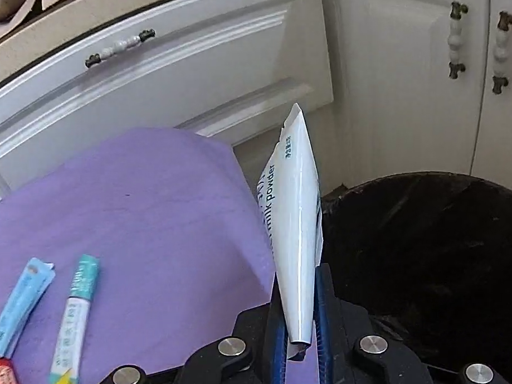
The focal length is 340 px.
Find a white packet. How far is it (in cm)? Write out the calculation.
Location: (288, 199)
Opposite edges: (268, 234), (321, 229)
Span in pixels = sqrt((321 - 268)^2 + (234 - 229)^2) = 53 px
Physical span ≈ 1.9 cm
Depth = focal length * physical span / span in pixels = 340 * 1.9 / 53 = 12.2 cm
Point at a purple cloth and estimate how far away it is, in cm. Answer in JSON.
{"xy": [161, 204], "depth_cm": 24.3}
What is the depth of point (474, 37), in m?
0.40
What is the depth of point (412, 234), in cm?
36.4
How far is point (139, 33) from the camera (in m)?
0.44
